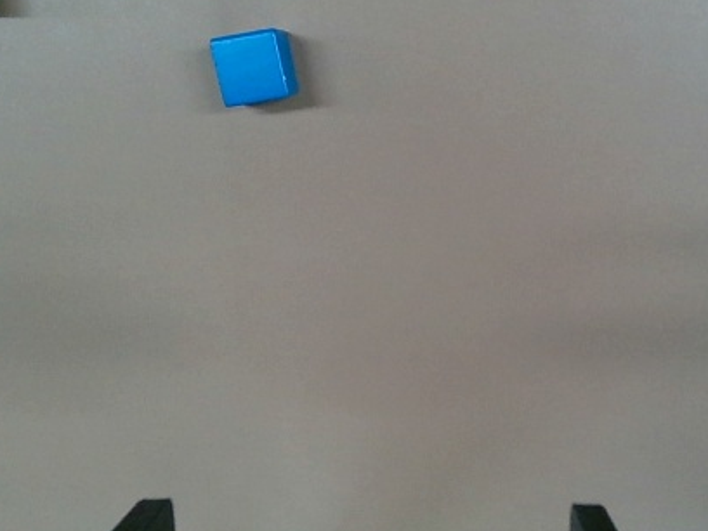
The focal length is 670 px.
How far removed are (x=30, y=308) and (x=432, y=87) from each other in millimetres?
407

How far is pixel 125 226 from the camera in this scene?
23.66 inches

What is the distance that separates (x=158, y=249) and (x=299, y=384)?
0.174m

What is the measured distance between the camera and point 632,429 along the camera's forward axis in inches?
24.28

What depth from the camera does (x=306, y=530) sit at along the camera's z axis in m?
0.681

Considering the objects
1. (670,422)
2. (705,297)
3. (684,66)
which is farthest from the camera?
(670,422)

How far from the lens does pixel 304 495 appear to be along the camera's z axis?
668 millimetres

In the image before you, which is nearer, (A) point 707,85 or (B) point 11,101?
(A) point 707,85

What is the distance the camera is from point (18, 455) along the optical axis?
26.81 inches

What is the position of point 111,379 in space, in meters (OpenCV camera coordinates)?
(-0.223, 0.106, 0.647)

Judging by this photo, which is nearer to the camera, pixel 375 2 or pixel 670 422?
pixel 375 2

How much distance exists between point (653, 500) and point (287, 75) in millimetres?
528

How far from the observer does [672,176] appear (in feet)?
1.786

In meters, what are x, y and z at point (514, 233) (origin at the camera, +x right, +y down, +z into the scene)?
(0.139, -0.028, 0.572)

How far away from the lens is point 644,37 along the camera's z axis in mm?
515

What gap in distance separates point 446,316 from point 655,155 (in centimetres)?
22.6

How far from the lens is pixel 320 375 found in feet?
2.059

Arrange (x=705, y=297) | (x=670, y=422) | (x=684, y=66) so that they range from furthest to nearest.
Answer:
(x=670, y=422) → (x=705, y=297) → (x=684, y=66)

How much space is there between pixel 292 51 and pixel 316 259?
0.570 feet

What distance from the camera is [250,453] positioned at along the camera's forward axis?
0.659 metres

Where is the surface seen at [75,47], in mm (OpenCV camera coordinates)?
(-220, -173, 560)

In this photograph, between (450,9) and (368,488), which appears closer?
(450,9)

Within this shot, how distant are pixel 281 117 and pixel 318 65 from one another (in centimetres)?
5.2
